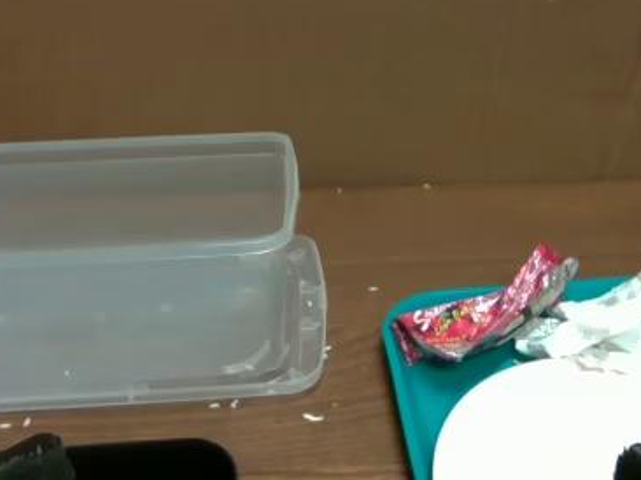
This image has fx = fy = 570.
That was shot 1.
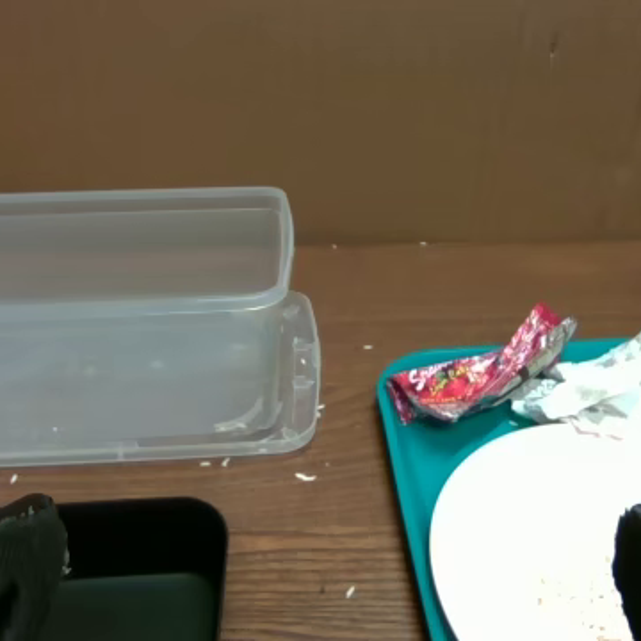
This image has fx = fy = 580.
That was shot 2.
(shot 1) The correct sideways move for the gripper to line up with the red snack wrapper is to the right.
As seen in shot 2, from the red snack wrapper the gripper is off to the left.
